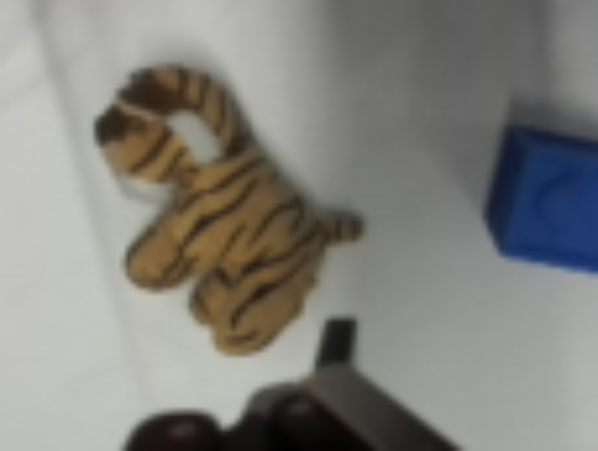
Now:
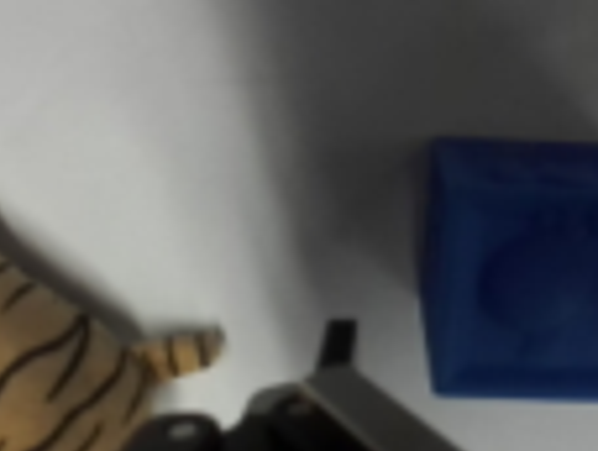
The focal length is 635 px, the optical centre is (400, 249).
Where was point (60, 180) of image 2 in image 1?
[295, 117]
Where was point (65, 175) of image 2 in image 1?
[299, 114]
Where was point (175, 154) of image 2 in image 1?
[364, 112]
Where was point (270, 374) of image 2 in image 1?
[387, 252]
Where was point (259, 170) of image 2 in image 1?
[408, 128]
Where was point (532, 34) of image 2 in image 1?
[572, 75]
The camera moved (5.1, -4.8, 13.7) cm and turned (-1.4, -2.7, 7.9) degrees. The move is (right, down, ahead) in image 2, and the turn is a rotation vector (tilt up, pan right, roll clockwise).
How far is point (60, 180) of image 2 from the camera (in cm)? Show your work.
Same point in image 1: (295, 117)
Lens distortion: small
With the camera's turn undone = (295, 117) rotated by (1.4, 2.7, -7.9) degrees = (307, 115)
Shift in x = 307 - 60 = 247 px
Pixels from centre = 307 - 400 = -93 px
Depth = (focal length * move right - pixels from centre * move ahead) / shift = (635 * 5.1 - (-93) * 13.7) / 247 = (3238.5 - (-1274.1)) / 247 = 4512.6 / 247 = 18.3 cm
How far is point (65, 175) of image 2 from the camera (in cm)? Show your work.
Same point in image 1: (299, 114)
Lens distortion: small
With the camera's turn undone = (299, 114) rotated by (1.4, 2.7, -7.9) degrees = (310, 112)
Shift in x = 310 - 65 = 245 px
Pixels from centre = 310 - 400 = -90 px
Depth = (focal length * move right - pixels from centre * move ahead) / shift = (635 * 5.1 - (-90) * 13.7) / 245 = (3238.5 - (-1233)) / 245 = 4471.5 / 245 = 18.3 cm
